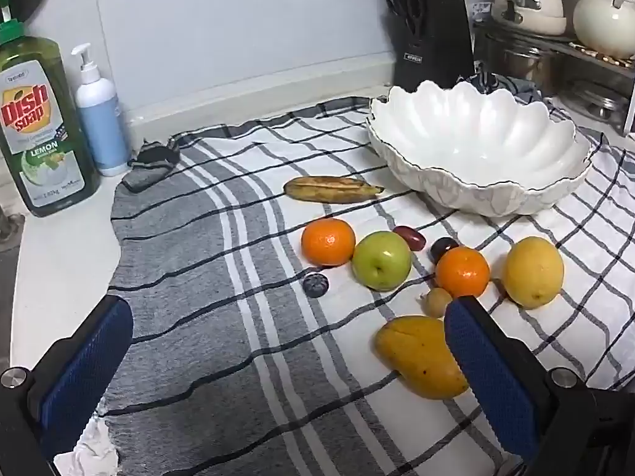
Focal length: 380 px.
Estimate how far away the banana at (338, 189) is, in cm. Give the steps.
True size ≈ 10.5 cm
Edges: (284, 188), (382, 191)
Apparent size = sqrt((382 - 284)^2 + (191 - 188)^2) = 98 px
Distance from the camera = focal length * true size / apparent size = 380 * 10.5 / 98 = 40.7 cm
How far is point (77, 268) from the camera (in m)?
0.347
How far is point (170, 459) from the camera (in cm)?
18.7
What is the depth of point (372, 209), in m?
0.395
